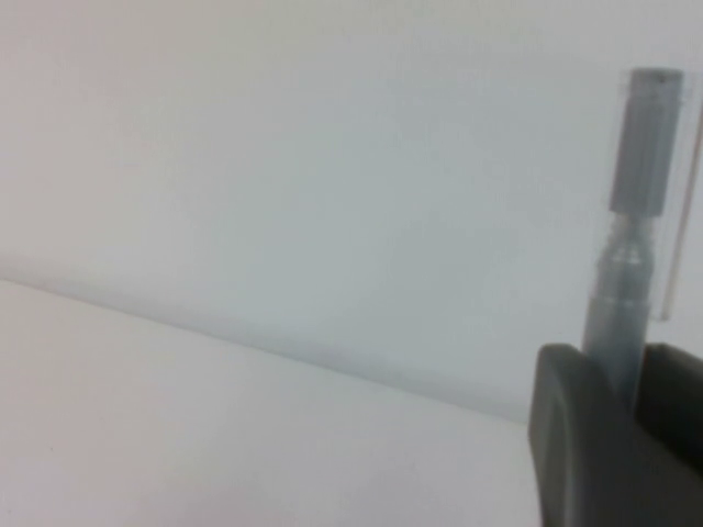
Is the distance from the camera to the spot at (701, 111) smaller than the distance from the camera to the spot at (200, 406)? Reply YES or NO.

YES

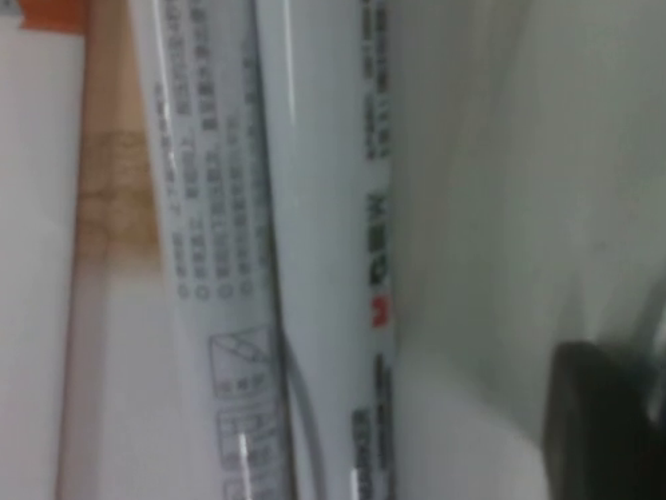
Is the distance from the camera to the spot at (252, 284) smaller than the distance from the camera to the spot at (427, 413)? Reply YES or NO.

YES

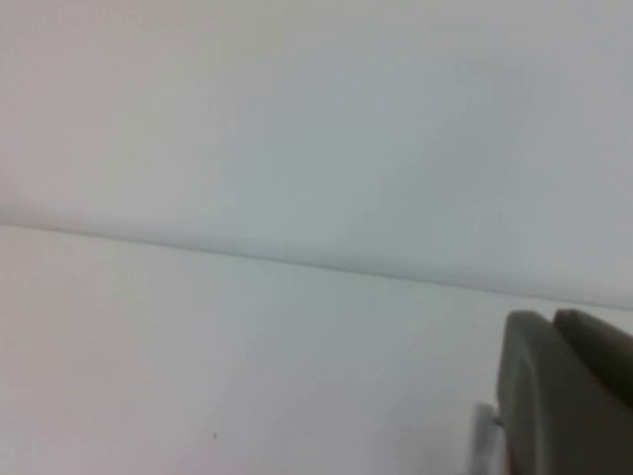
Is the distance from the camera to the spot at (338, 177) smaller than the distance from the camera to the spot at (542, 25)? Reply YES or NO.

NO

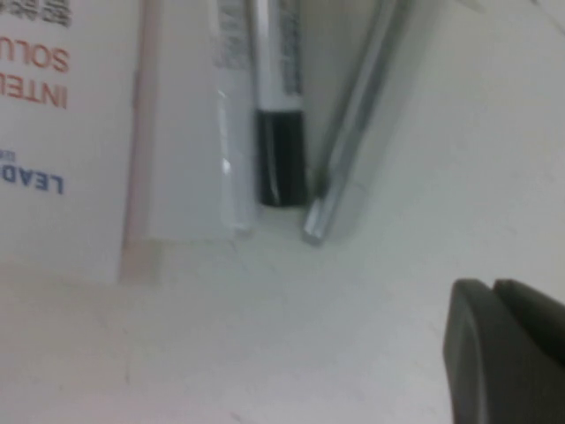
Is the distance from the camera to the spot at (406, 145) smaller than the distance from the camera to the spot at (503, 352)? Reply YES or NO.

NO

